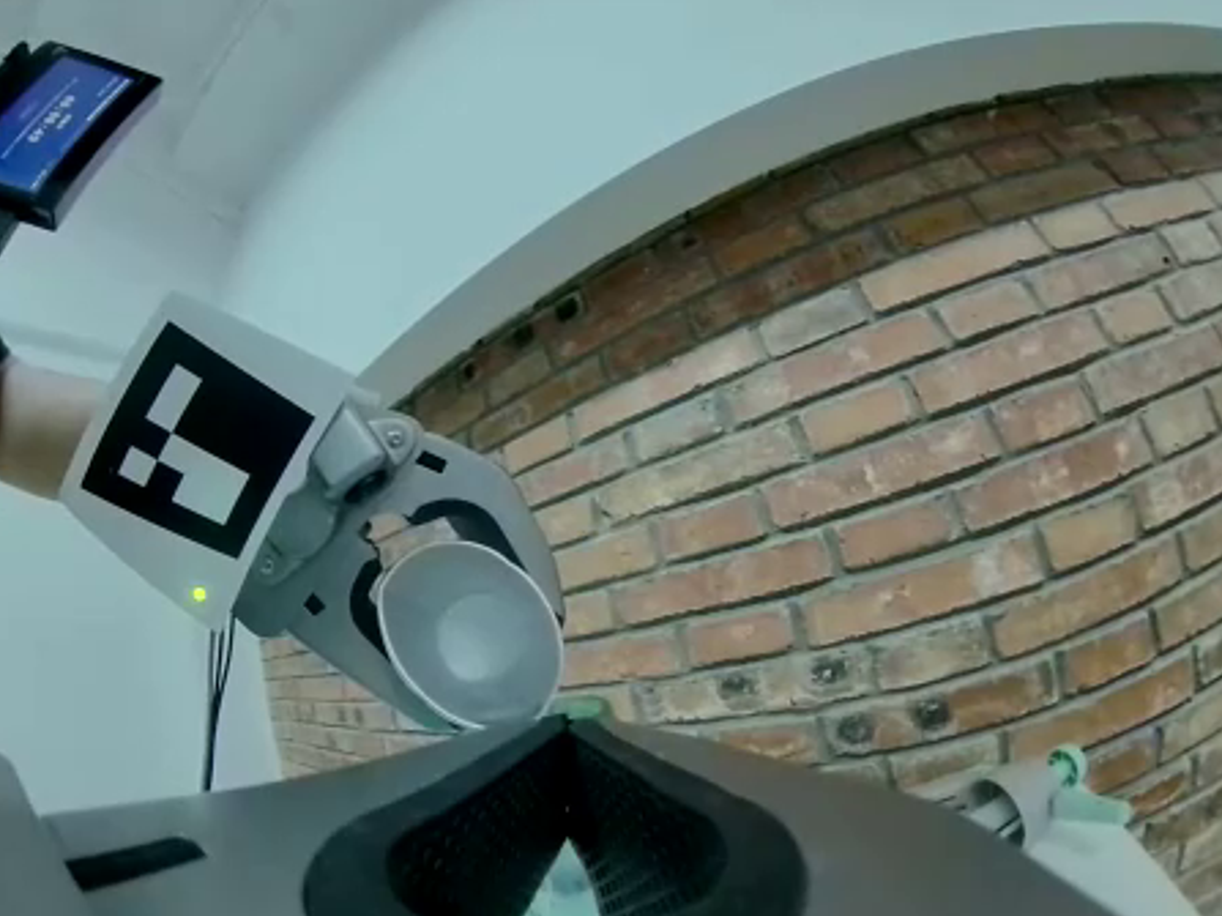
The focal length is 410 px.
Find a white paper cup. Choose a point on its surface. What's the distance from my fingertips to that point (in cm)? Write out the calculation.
Where the fingertips would meet: pixel (542, 708), depth ≈ 10.7 cm
White paper cup: pixel (474, 638), depth ≈ 16.8 cm
Forward = object depth − fingertip depth = 16.8 − 10.7 = 6.1 cm
Right of the fingertips ≈ -3.3 cm
Down from the fingertips ≈ -0.1 cm
Straight-line distance = √(forward² + right² + down²) = √(6.1² + (-3.3)² + (-0.1)²) = 6.9 cm
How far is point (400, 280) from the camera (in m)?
0.523
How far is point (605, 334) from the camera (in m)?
0.505
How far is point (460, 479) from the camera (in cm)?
17.5
